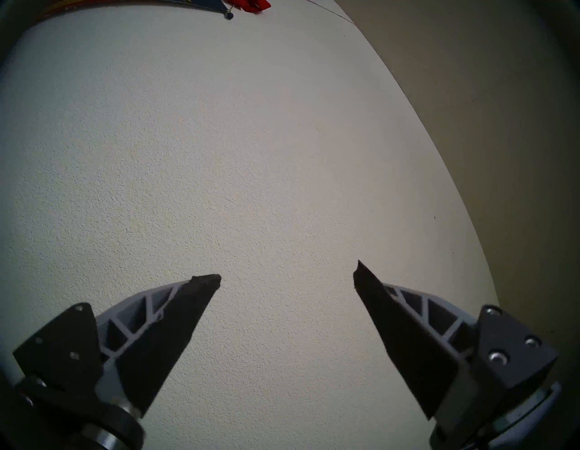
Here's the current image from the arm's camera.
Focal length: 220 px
### How far is the point at (74,249) from the point at (213,229)?
a. 7.4 inches b. 2.1 inches c. 4.9 inches d. 3.2 inches
a. 7.4 inches

### Camera-wise, the point at (142,223) or the point at (99,285), which is closer?
a. the point at (99,285) b. the point at (142,223)
a. the point at (99,285)

### how far behind the point at (74,249), depth-wise, is the point at (213,229)?
a. 0.4 inches b. 2.1 inches c. 4.6 inches d. 1.0 inches
c. 4.6 inches

